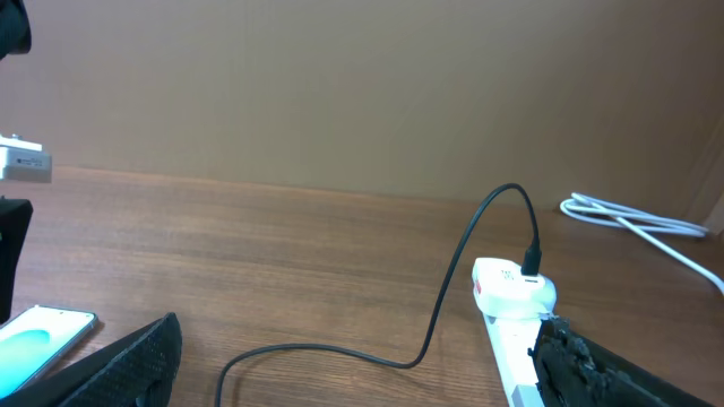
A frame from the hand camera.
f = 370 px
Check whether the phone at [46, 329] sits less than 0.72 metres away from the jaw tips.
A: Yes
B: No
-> A
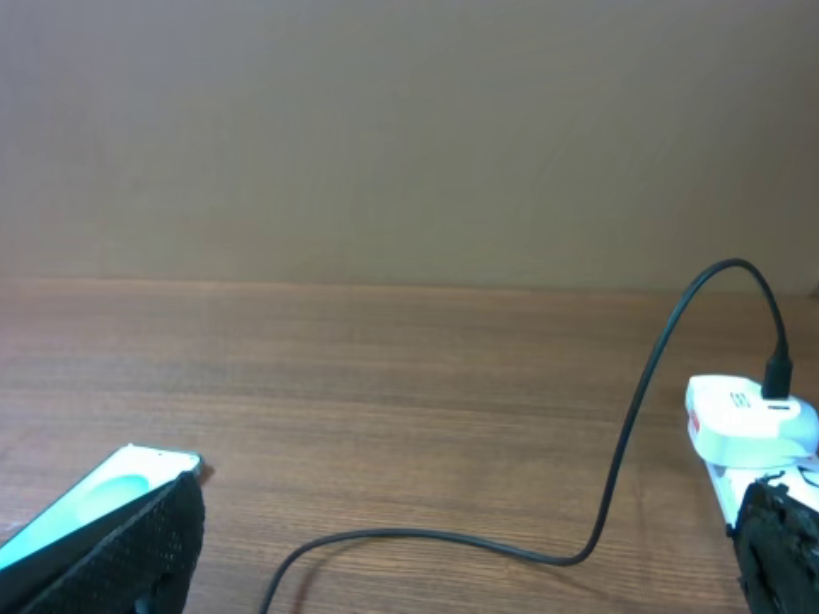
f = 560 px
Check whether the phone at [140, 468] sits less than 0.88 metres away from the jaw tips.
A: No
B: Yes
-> B
